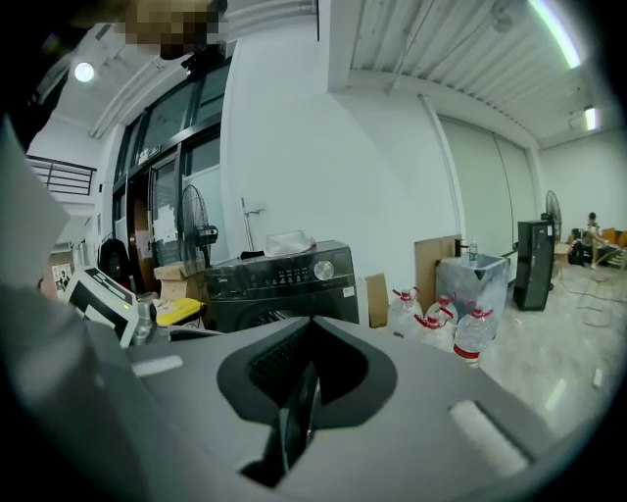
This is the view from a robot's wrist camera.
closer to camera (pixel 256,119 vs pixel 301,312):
pixel 301,312
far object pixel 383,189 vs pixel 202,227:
pixel 383,189
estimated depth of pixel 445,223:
1148 mm
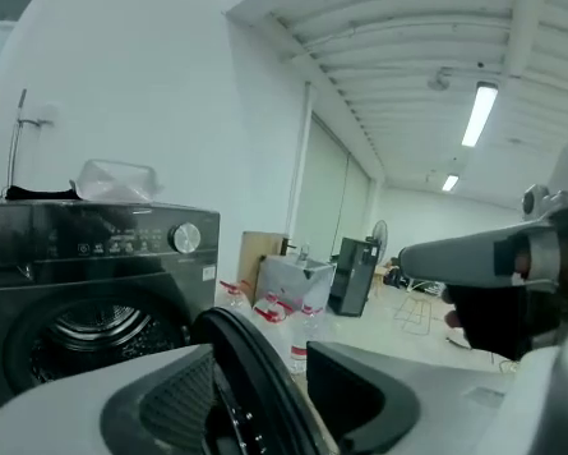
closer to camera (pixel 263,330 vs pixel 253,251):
pixel 263,330
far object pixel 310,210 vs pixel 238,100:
pixel 310,210
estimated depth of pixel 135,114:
750 mm
